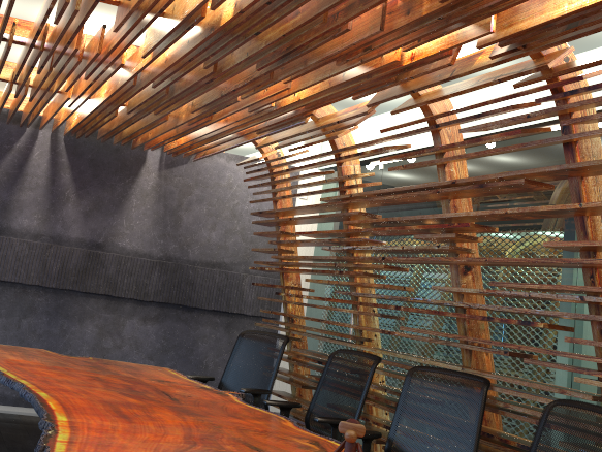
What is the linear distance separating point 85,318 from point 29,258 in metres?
0.89

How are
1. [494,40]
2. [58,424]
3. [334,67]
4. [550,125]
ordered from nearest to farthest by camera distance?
1. [58,424]
2. [494,40]
3. [334,67]
4. [550,125]

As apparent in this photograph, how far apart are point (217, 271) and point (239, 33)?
585 centimetres

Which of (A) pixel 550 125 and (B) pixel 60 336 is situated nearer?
(A) pixel 550 125

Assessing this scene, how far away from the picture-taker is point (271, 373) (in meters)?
7.59

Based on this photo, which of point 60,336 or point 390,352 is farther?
point 60,336

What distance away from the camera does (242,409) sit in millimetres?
5891

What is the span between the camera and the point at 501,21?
4595 millimetres

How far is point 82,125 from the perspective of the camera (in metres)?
9.26

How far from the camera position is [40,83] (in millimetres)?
7228

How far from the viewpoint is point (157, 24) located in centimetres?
564

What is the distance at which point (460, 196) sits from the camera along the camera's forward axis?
235 inches

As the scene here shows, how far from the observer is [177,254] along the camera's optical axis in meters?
10.5

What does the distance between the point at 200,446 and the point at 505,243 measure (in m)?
3.83

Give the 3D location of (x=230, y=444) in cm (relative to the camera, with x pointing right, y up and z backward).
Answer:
(-32, -99, -446)

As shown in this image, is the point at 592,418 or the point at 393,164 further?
the point at 393,164

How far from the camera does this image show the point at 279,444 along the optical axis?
469 centimetres

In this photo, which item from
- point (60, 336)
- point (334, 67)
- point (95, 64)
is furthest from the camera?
point (60, 336)

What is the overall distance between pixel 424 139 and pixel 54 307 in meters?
4.38

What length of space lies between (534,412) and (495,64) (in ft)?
6.33

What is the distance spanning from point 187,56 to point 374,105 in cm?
135

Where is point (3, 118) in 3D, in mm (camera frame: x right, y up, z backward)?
(-3243, 1166, -9836)

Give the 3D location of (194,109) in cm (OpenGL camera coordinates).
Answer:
(-89, 96, -753)
